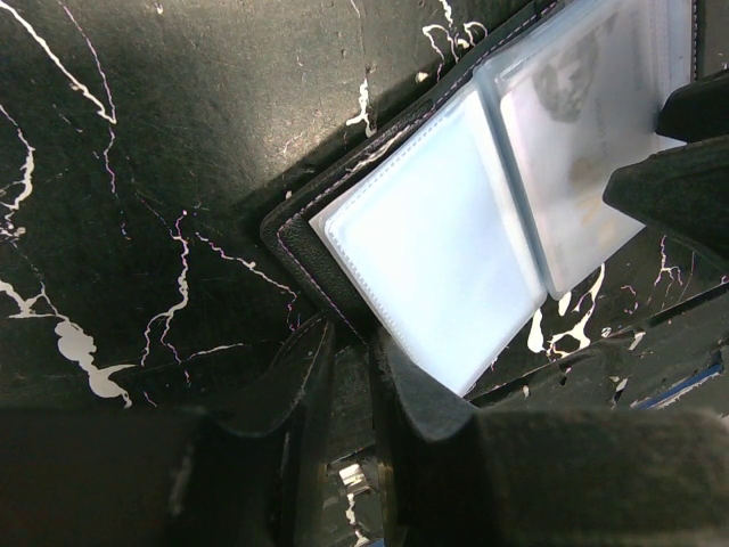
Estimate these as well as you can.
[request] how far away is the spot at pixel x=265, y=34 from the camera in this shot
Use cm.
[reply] 10.6
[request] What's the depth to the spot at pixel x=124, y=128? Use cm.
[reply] 10.3
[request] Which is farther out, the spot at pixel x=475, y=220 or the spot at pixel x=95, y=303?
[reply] spot at pixel x=475, y=220
